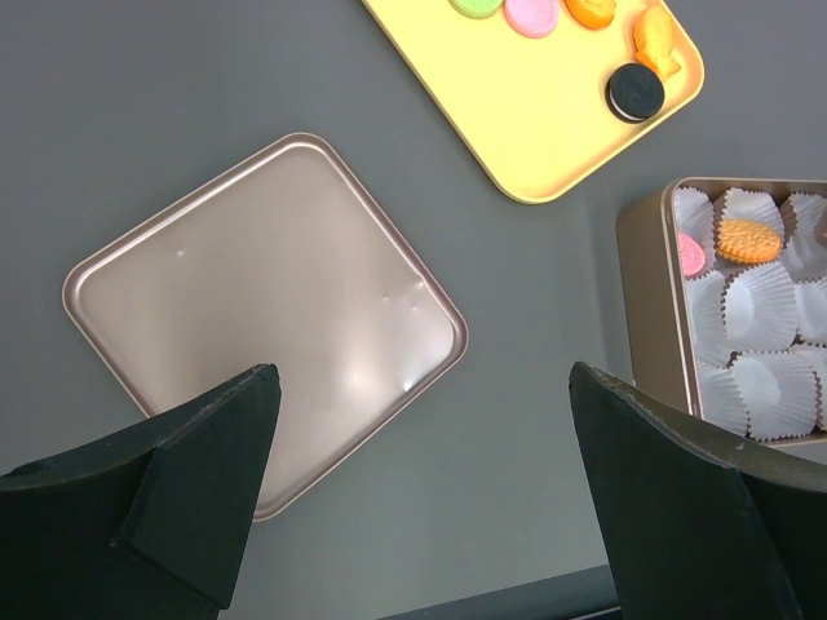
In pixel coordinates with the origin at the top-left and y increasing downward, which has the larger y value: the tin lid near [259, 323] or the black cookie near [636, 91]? The tin lid
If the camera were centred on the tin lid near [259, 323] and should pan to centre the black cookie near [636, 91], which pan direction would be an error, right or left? Left
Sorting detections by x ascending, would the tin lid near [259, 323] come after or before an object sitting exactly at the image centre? Before
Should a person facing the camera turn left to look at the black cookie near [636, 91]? Yes
